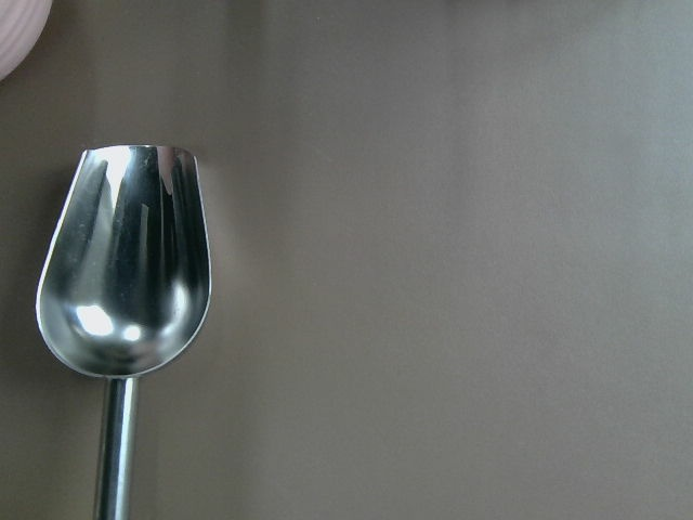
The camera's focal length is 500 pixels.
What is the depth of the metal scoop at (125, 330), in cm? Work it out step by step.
True size ~ 8.6 cm
Edge pixels: (36, 303), (184, 348)
Apparent size = sqrt((184 - 36)**2 + (348 - 303)**2) = 155 px
Depth = focal length * true size / apparent size = 500 * 8.6 / 155 = 27.7 cm
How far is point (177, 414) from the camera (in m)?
0.321
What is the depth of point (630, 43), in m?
0.347
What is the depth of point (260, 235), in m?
0.329
